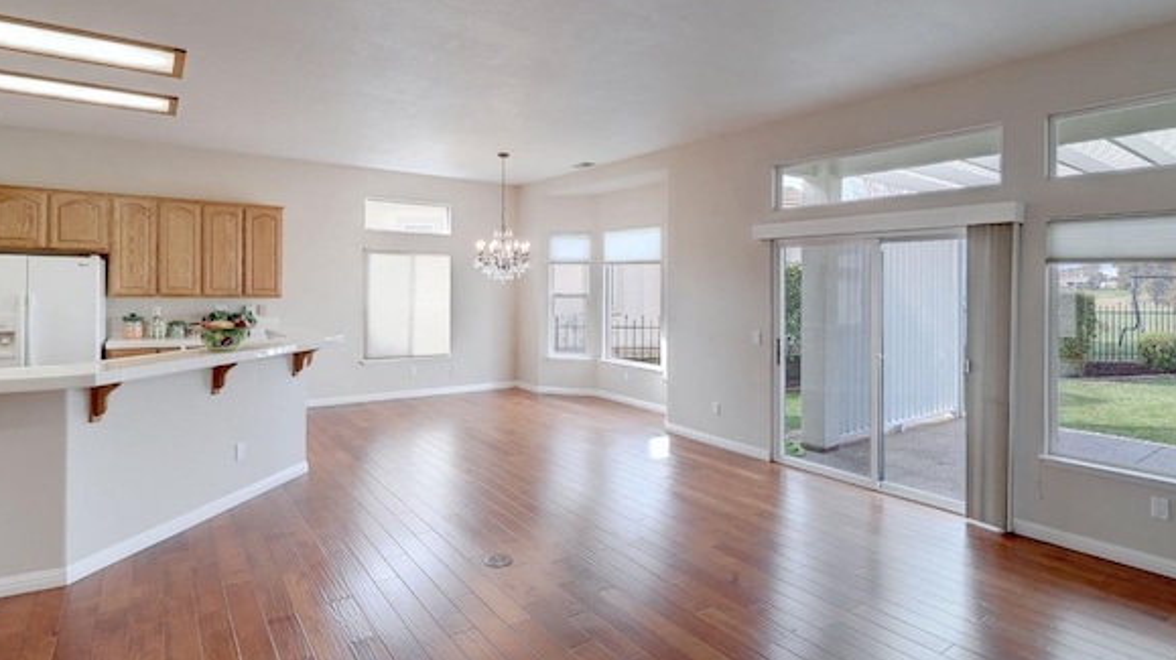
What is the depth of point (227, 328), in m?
4.273
